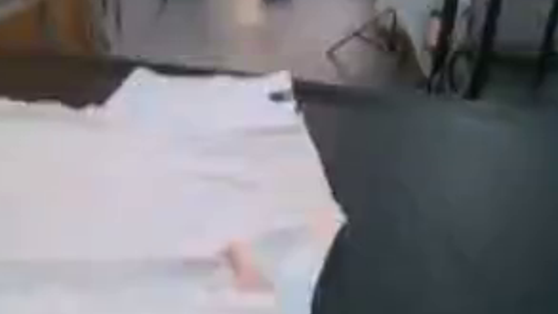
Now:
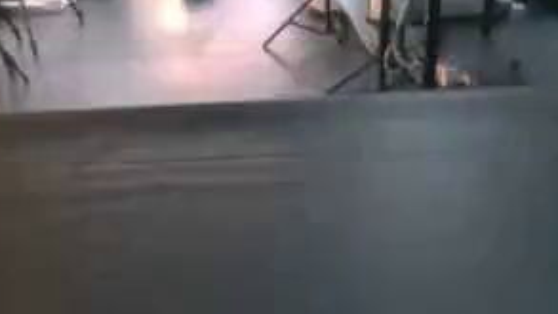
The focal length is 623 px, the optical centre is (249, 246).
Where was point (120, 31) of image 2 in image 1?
[199, 16]
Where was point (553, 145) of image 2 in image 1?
[483, 138]
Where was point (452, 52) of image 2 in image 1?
[495, 90]
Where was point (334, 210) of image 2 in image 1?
[341, 146]
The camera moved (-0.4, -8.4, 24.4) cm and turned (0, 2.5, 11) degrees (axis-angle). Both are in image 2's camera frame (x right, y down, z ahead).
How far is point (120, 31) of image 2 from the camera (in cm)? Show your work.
Match in image 1: (199, 16)
Lens distortion: small
With the camera's turn undone = (199, 16) rotated by (0, -2.5, -11) degrees = (128, 31)
Parallax in x = 128 - 120 = 8 px, too small to triangulate
Estimated depth ≈ 394.7 cm
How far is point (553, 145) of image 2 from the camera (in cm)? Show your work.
Match in image 1: (483, 138)
Lens distortion: small
With the camera's turn undone = (483, 138) rotated by (0, -2.5, -11) degrees = (428, 100)
Parallax in x = 428 - 553 = -125 px
Pixels from centre = 428 - 249 = 179 px
Depth = (focal length × move right - pixels from centre × move ahead) / parallax = (623 × (-0.4) - 179 × 24.4) / (-125) = (-249.2 - 4367.6) / (-125) = -4616.8 / (-125) = 36.9 cm
